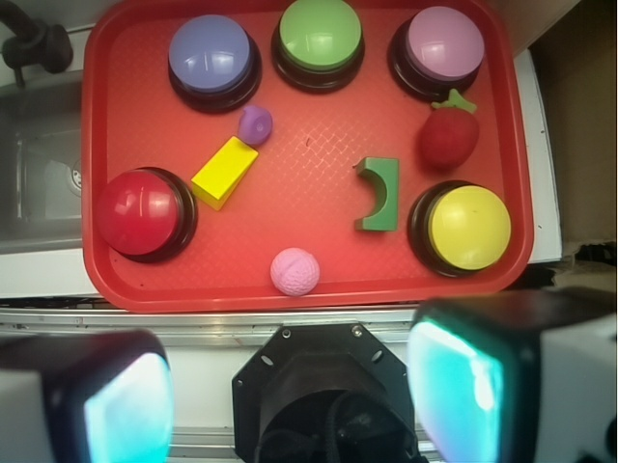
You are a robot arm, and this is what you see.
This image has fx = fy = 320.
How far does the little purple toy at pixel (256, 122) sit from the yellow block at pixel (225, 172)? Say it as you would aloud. five centimetres
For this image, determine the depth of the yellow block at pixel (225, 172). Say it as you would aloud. twenty-nine centimetres
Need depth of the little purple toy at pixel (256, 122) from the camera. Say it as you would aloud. twenty-eight centimetres
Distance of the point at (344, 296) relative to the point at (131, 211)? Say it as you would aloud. twenty centimetres
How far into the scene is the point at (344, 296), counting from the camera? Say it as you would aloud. twenty-nine centimetres
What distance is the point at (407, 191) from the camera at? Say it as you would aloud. thirty centimetres
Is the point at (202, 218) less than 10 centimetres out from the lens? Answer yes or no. no
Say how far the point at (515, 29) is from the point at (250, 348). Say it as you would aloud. forty-one centimetres
